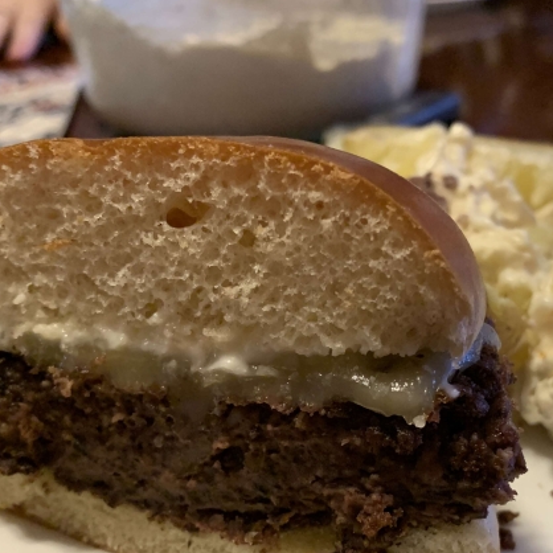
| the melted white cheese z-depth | 0.224 m. |
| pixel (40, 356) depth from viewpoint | 0.235 m. |
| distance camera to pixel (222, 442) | 0.227 m. |
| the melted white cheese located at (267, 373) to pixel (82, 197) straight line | 0.050 m. |
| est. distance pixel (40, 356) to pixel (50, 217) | 0.031 m. |
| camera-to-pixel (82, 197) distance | 0.219 m. |
